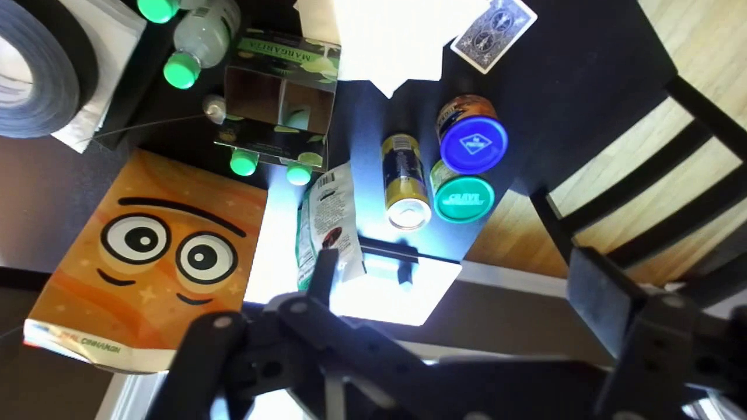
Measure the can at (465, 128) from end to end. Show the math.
True size ≈ 10.5 cm
Opposite edges: (451, 100), (487, 170)
Size in pixels = √((487 - 451)² + (170 - 100)²) = 79 px
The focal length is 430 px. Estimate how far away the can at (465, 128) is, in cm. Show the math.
Depth = focal length × true size / size in pixels = 430 × 10.5 / 79 = 57.2 cm
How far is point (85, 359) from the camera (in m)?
0.430
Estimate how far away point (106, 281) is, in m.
0.460
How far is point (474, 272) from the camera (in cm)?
199.0
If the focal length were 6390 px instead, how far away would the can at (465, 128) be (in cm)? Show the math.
Depth = focal length × true size / size in pixels = 6390 × 10.5 / 79 = 849.3 cm
